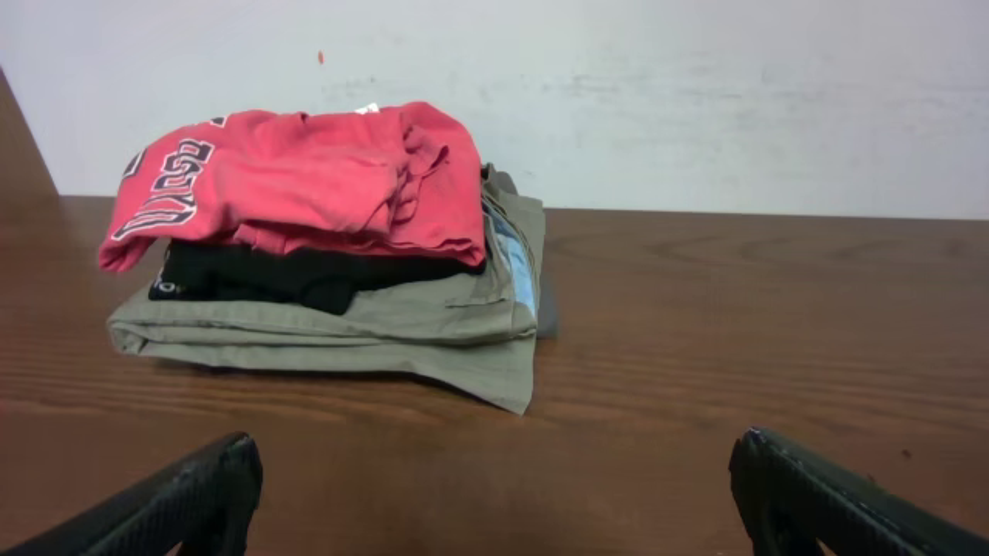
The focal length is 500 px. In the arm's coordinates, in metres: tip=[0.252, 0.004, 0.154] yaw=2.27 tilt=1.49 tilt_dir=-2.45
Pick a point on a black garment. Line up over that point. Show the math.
Black garment: pixel (294, 277)
Going straight down, the gripper lands: below the image
Offset right in the image ≈ -0.130 m
Offset up in the image ≈ 0.219 m
Image right, in the arm's axes = (cos(yaw), sin(yaw)) = (cos(2.27), sin(2.27)) = (-0.644, 0.765)
Image up, in the arm's axes = (-sin(yaw), cos(yaw)) = (-0.765, -0.644)
Move = offset right × image right + offset up × image up = -0.130 × (-0.644, 0.765) + 0.219 × (-0.765, -0.644) = (-0.084, -0.240) m
New position = tip + move = (0.252, 0.004) + (-0.084, -0.240) = (0.168, -0.236) m
Distance to move = √((-0.084)² + (-0.240)²) = 0.254 m
Lined up to begin with (within 0.02 m)? 0.254 ≥ 0.02, so no
